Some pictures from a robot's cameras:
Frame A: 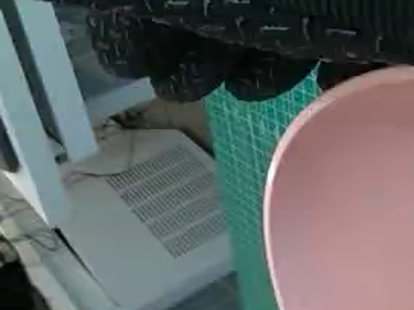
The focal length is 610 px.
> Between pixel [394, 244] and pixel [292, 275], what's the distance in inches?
1.2 inches
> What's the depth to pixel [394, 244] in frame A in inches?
6.9 inches
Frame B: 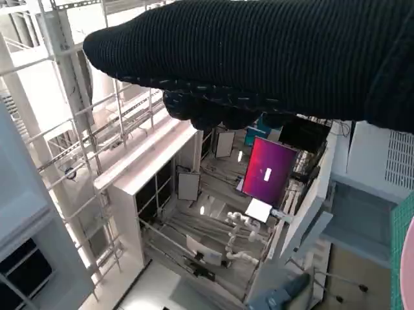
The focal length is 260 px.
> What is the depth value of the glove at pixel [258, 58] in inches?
2.5 inches
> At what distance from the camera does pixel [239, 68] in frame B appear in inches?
2.7 inches
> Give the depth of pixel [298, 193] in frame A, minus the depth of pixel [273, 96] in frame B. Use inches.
3.5 inches
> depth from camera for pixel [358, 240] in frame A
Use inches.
6.8 inches
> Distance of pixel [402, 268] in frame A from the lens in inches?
7.1 inches
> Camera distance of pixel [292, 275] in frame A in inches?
7.0 inches
